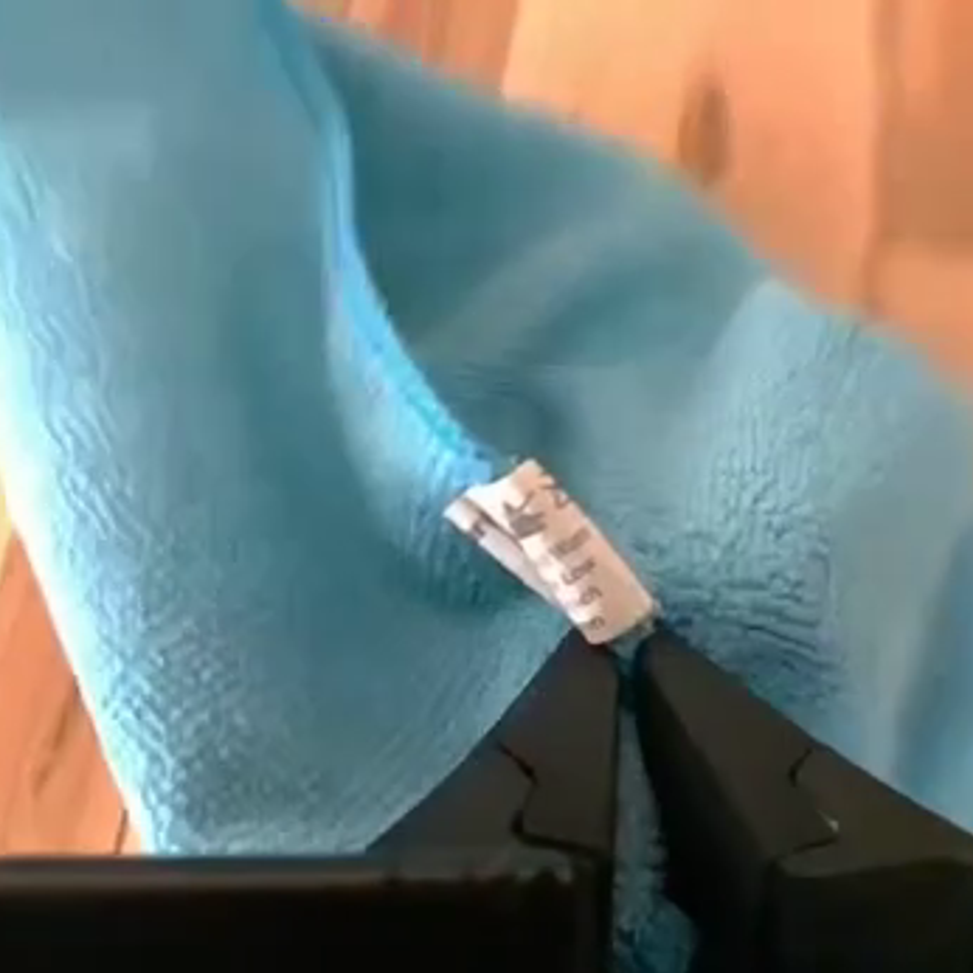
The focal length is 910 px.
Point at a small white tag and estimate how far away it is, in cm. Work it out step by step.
Location: (552, 549)
Edge pixels: (483, 483), (649, 627)
Size in the image = sqrt((649 - 483)**2 + (627 - 483)**2) = 220 px
True size ~ 2.8 cm
Depth = focal length * true size / size in the image = 910 * 2.8 / 220 = 11.6 cm
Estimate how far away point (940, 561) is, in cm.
14.0
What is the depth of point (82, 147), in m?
0.128
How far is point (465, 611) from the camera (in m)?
0.125
